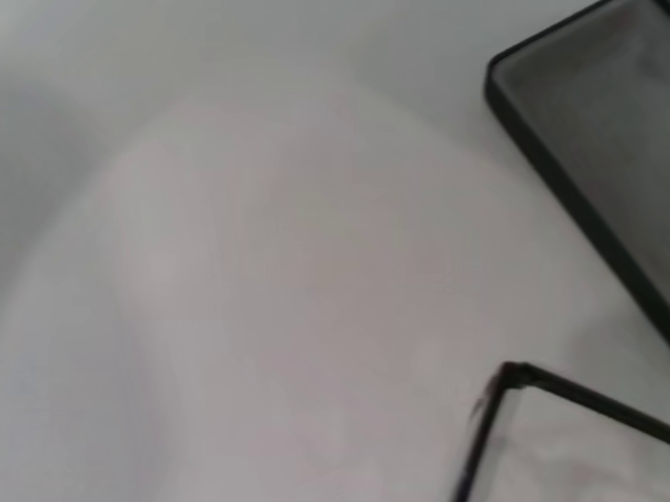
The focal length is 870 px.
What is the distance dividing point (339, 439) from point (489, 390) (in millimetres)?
46

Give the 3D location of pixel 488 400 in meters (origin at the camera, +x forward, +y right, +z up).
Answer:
(0.252, 0.044, -0.043)

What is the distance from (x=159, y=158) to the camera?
278mm

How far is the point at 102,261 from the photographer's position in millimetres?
267

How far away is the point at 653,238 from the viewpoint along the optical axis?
25.8 centimetres

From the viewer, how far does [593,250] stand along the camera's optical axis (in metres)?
0.27

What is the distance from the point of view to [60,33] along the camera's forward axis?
29.4 cm

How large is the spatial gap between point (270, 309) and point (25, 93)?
4.43 inches

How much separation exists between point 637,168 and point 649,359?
57mm

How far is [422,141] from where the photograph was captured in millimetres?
279

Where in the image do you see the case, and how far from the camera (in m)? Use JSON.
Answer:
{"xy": [613, 109], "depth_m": 0.273}

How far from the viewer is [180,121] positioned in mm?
282

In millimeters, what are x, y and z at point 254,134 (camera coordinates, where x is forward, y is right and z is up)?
(280, -26, 38)

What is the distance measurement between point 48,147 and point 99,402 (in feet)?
0.28

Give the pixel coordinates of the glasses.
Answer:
(511, 375)

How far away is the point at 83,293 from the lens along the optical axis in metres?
0.26
